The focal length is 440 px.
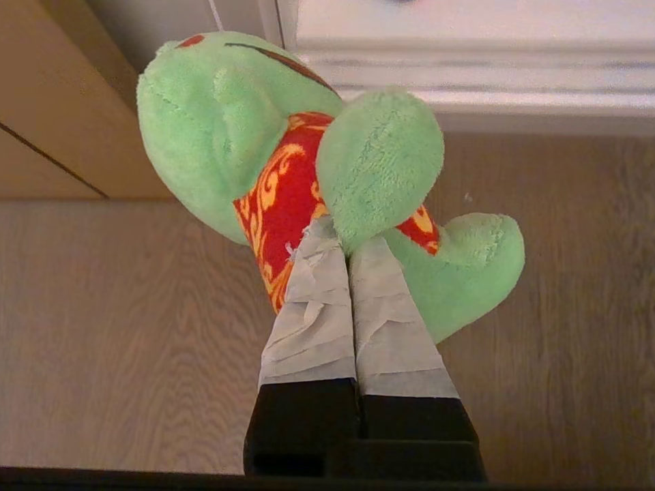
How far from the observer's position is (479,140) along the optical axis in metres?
0.745

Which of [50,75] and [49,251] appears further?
[49,251]

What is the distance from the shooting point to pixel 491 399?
2.123 ft

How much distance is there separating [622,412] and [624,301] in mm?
160

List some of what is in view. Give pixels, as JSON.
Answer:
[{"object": "frog", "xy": [285, 142]}]

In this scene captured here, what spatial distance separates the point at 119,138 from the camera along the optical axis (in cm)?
48.8

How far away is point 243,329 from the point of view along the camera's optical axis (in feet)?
2.216

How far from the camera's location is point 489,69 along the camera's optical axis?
68.9 centimetres

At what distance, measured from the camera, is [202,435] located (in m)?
0.639

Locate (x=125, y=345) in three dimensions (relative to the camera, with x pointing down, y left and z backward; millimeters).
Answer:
(158, 319, -673)

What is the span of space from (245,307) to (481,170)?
43.9 centimetres

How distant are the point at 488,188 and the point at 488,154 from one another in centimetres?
5.9

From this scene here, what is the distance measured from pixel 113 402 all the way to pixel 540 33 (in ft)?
2.832

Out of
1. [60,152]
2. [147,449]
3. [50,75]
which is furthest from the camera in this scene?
[147,449]

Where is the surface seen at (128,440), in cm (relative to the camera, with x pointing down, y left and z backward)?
(29.4, 30.0, -64.0)

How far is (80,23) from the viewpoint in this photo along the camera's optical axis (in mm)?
338

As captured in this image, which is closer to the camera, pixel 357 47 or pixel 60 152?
pixel 60 152

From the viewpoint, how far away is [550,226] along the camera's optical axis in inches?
27.92
